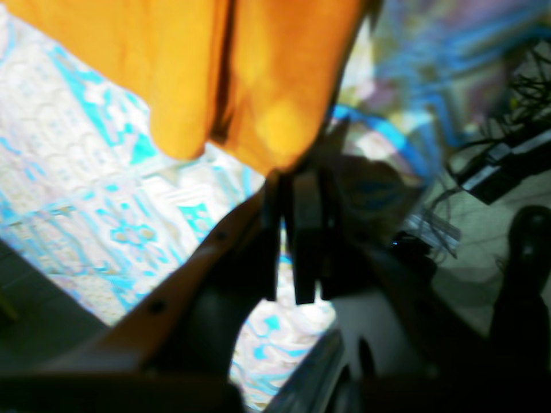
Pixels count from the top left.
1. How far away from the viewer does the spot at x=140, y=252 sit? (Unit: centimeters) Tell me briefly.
Looking through the camera, the spot at x=140, y=252 is about 25.6 cm away.
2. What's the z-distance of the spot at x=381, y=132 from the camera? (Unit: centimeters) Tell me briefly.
From the viewpoint of this photo, the spot at x=381, y=132 is 9.8 cm away.
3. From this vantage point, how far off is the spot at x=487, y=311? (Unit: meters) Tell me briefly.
Measured from the camera, the spot at x=487, y=311 is 0.963 m away.
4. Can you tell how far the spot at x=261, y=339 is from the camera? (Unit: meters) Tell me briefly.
The range from the camera to the spot at x=261, y=339 is 0.213 m.
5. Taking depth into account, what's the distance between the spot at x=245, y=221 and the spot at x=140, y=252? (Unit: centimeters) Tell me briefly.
The distance separating the spot at x=245, y=221 and the spot at x=140, y=252 is roughly 19.5 cm.
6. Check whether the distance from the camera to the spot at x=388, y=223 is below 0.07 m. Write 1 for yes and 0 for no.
0
